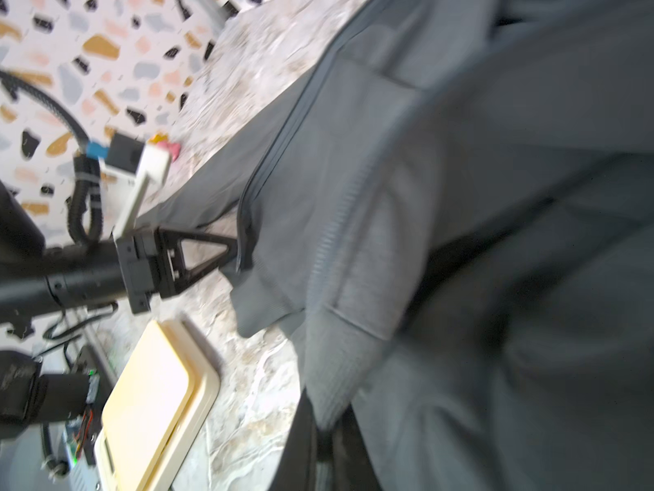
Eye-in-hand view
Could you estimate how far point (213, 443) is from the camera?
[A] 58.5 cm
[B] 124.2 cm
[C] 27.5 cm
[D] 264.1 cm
C
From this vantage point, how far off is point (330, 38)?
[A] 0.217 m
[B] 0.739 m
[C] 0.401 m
C
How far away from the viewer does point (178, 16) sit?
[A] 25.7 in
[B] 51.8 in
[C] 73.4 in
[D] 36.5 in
A
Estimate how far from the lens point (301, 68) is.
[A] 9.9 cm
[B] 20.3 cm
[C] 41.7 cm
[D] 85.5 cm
C
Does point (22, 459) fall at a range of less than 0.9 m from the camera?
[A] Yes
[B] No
A
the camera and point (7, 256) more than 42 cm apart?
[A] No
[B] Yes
A
